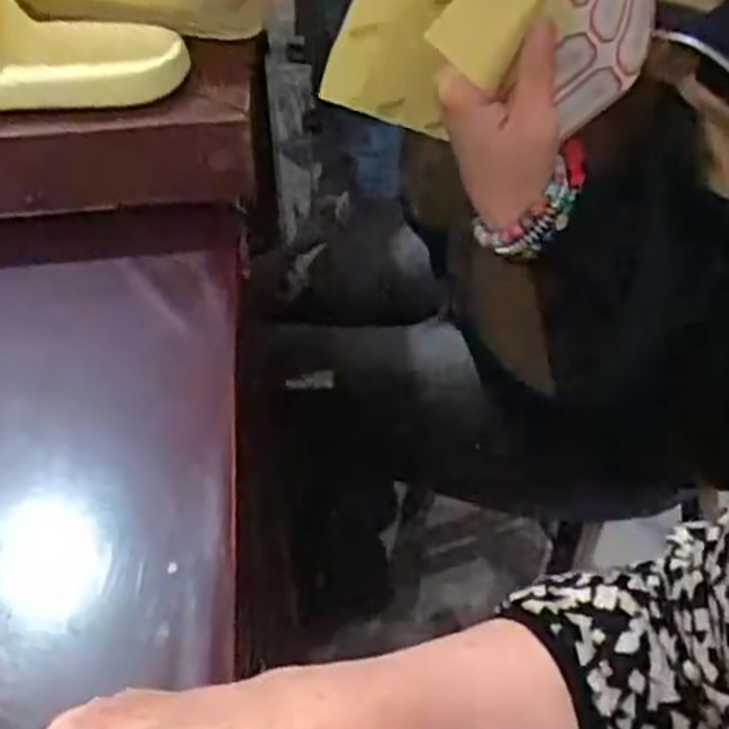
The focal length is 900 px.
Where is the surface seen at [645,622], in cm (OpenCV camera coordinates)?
(10.7, 9.8, 35.9)

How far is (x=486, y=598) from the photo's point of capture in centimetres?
133.4

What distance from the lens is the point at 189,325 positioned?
1.777 ft

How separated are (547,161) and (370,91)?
0.112m

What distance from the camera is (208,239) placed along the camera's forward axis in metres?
0.629

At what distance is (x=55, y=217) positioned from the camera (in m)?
0.596

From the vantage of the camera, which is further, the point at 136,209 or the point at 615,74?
the point at 136,209

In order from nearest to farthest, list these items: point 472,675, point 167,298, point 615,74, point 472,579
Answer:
1. point 472,675
2. point 615,74
3. point 167,298
4. point 472,579

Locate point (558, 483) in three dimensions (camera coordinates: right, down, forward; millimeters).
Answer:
(206, 125, 985)

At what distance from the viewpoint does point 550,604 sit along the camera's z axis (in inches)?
14.44

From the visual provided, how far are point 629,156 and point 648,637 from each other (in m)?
0.255

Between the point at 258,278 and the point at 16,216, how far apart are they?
27.9 centimetres

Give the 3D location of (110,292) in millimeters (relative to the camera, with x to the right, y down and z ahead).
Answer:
(-161, -45, 556)

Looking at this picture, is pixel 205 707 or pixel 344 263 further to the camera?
pixel 344 263

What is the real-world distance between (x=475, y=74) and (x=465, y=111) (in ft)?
0.061

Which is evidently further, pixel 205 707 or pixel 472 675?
pixel 472 675

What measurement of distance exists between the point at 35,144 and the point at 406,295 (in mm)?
402

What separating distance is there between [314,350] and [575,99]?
1.544ft

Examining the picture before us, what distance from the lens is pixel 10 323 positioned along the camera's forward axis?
21.07 inches

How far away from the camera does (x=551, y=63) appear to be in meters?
0.438

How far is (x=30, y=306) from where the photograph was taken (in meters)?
0.544

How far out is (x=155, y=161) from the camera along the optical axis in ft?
1.881

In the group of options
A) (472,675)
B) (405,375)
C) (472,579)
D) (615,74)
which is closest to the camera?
(472,675)
